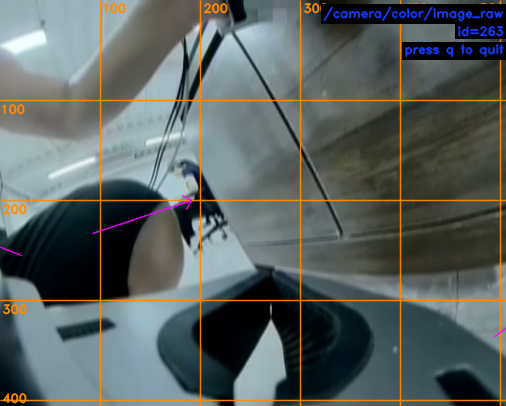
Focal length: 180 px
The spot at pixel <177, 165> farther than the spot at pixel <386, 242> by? around 194.0 cm
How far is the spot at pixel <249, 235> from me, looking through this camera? around 53.2 cm
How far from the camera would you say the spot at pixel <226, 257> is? around 207.0 cm
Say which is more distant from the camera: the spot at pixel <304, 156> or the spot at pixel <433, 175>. the spot at pixel <304, 156>
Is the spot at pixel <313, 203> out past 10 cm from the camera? yes
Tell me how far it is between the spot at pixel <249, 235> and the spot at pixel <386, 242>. around 37.8 cm
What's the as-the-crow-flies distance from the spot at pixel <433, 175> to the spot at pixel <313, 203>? around 19.2 cm
